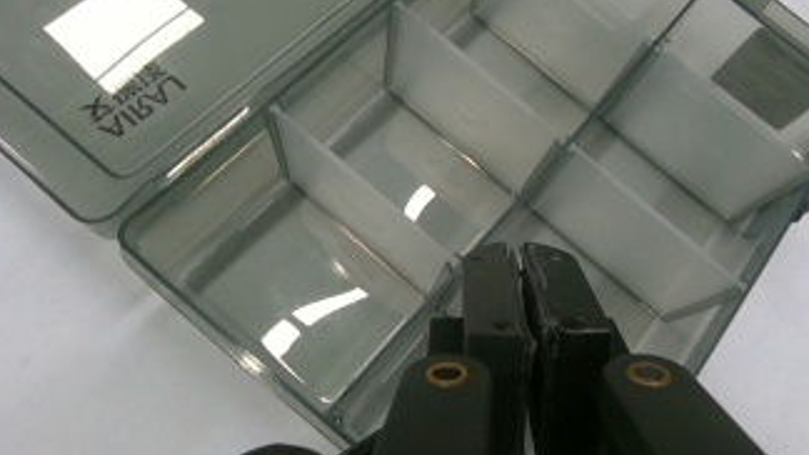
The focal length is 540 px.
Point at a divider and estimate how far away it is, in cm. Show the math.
Position in the image: (590, 206)
Opposite edges: (550, 173), (707, 305)
Apparent size = √((707 - 550)² + (305 - 173)²) = 205 px
Real size ≈ 6.2 cm
Distance from the camera = focal length × real size / apparent size = 540 × 6.2 / 205 = 16.3 cm
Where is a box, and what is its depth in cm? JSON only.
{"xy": [305, 136], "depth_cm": 13.8}
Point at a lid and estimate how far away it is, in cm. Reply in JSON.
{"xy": [96, 73], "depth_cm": 17.2}
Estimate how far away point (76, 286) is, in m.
0.157
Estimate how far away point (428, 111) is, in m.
0.186
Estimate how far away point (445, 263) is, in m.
0.140
